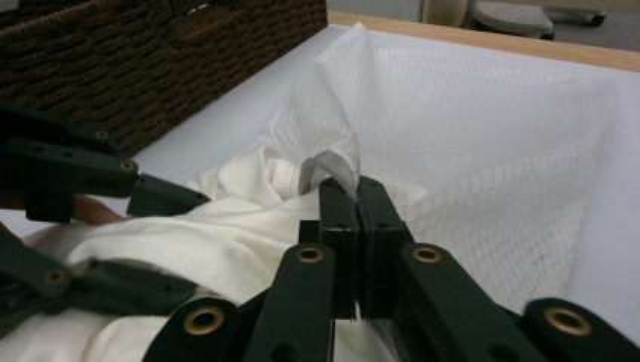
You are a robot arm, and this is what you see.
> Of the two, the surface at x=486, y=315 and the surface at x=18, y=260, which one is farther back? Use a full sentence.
Of the surface at x=486, y=315 and the surface at x=18, y=260, the more distant from the viewpoint is the surface at x=18, y=260.
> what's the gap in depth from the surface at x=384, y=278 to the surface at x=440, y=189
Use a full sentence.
Depth-wise, the surface at x=440, y=189 exceeds the surface at x=384, y=278 by 140 millimetres.
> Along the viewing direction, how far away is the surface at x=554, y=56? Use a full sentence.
The distance from the camera to the surface at x=554, y=56 is 359 millimetres.
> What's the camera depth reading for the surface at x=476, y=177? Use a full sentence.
The surface at x=476, y=177 is at a depth of 219 millimetres.
